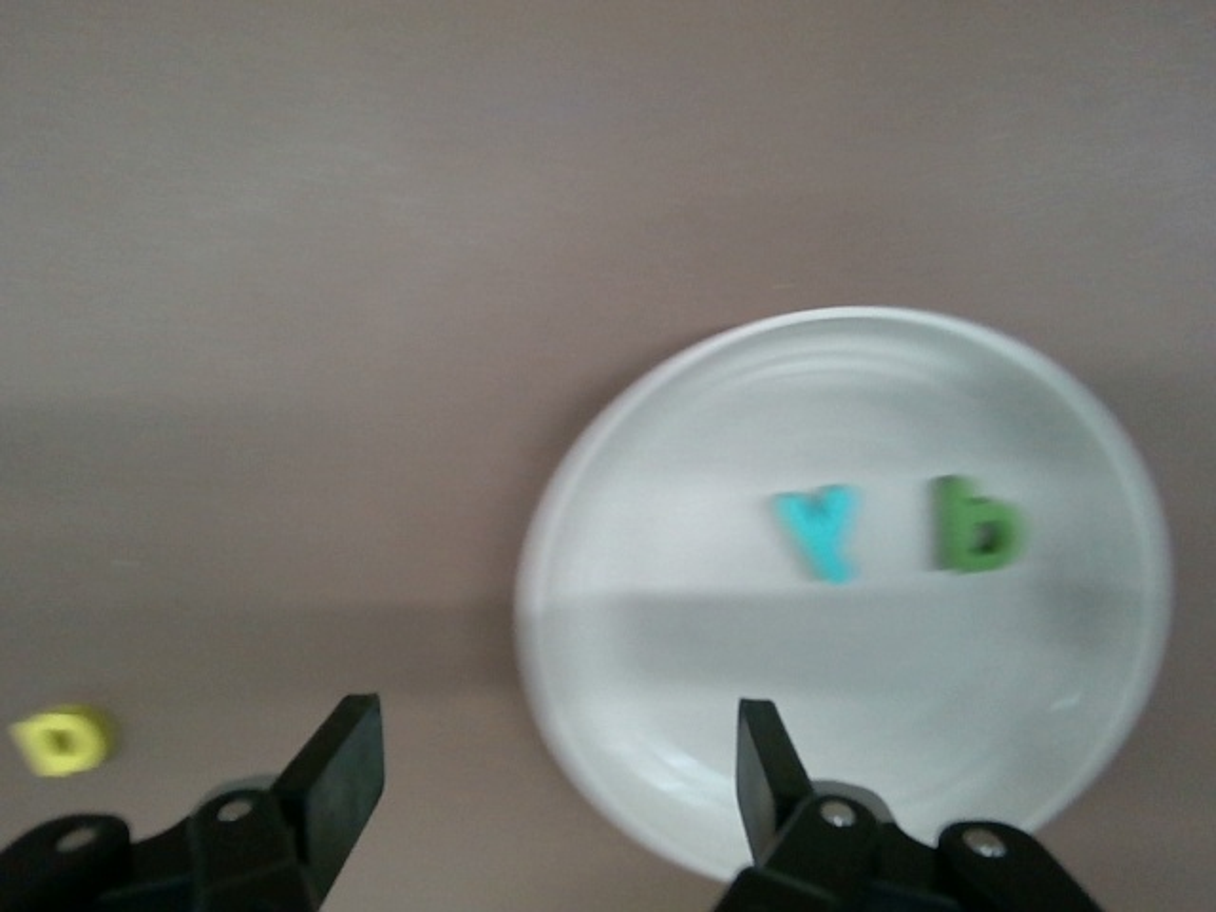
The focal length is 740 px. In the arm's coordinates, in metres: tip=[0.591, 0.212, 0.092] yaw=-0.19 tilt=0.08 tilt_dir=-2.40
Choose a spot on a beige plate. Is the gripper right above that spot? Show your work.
Beige plate: pixel (646, 762)
Where the gripper would land: (589, 594)
Offset right in the picture ≈ 0.018 m
Offset up in the picture ≈ -0.064 m
Picture right, in the arm's axes = (cos(yaw), sin(yaw)) = (cos(-0.19), sin(-0.19)) = (0.982, -0.189)
Picture up, in the arm's axes = (-sin(yaw), cos(yaw)) = (0.189, 0.982)
Move = offset right × picture right + offset up × picture up = 0.018 × (0.982, -0.189) + (-0.064) × (0.189, 0.982) = (0.006, -0.066) m
New position = tip + move = (0.591, 0.212) + (0.006, -0.066) = (0.597, 0.146) m
Length of the move = √(0.006² + (-0.066)²) = 0.066 m
Lined up (within 0.02 m)? 0.066 ≥ 0.02, so no
